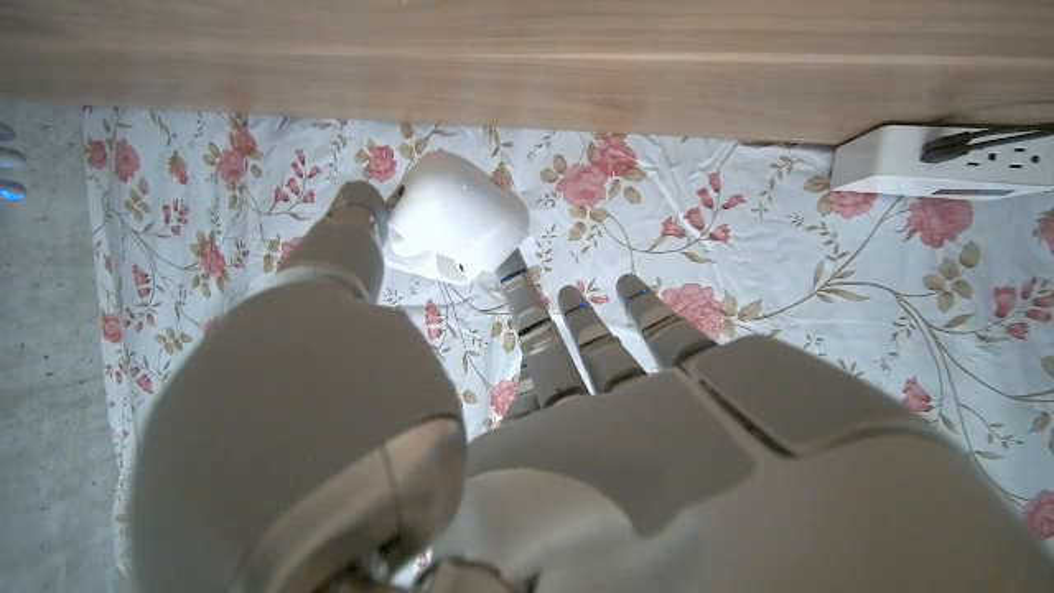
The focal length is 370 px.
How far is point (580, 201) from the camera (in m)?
0.464
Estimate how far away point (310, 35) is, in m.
0.309
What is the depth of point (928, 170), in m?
0.334
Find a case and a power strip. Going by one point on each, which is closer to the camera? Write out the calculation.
Case: pixel (458, 221), depth: about 12.4 cm
Power strip: pixel (946, 160), depth: about 32.0 cm
Comparison: 12.4 < 32.0
Closer: case
